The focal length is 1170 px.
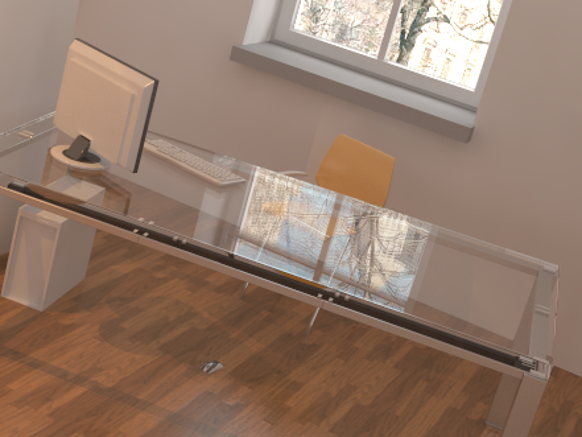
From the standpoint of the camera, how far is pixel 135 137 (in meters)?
4.38

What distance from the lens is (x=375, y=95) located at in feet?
19.4

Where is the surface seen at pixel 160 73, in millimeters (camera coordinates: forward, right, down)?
(6452, -727, -808)

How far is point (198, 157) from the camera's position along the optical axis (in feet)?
16.1

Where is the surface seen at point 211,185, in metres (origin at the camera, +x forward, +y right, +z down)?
(4.69, -0.32, -0.13)

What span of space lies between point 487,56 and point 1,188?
285cm

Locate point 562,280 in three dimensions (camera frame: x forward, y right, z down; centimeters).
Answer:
(581, 131, 30)

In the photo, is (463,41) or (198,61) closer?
(198,61)

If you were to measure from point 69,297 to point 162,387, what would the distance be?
764 millimetres

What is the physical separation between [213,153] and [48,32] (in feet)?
2.94

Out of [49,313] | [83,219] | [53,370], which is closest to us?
[83,219]

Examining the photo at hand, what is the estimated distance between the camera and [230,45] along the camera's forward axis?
625 cm

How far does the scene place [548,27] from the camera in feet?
18.3

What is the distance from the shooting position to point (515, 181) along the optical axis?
5.80m

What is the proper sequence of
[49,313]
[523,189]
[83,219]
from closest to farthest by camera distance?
1. [83,219]
2. [49,313]
3. [523,189]

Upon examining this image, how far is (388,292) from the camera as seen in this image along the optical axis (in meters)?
4.11

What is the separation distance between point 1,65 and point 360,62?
222cm

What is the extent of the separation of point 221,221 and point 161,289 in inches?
48.9

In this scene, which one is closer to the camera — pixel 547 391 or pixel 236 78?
pixel 547 391

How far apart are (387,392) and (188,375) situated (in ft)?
2.98

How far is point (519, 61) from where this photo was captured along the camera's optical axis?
5671 millimetres

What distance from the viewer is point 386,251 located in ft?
14.8

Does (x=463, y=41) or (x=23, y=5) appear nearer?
(x=23, y=5)
